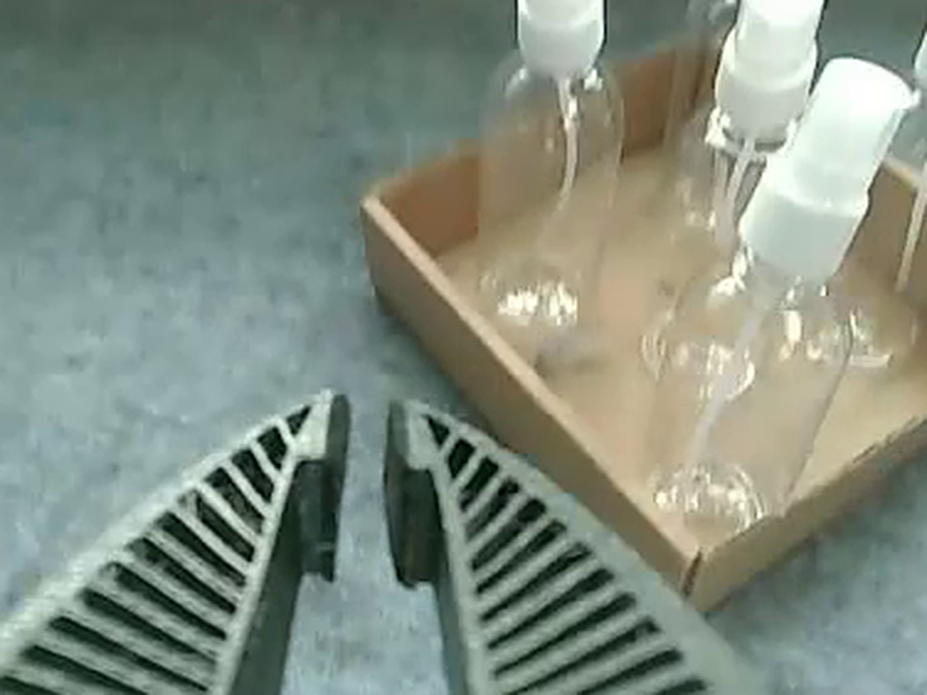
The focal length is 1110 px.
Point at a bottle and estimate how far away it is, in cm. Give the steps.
Position in the image: (553, 107)
Edge pixels: (485, 127), (620, 140)
Apparent size = √((620 - 485)² + (140 - 127)²) = 136 px
Physical size ≈ 3.8 cm
Depth = focal length · physical size / apparent size = 1110 · 3.8 / 136 = 31.0 cm
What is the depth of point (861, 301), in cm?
35.8
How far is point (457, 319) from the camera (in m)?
0.322
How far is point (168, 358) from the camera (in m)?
0.356
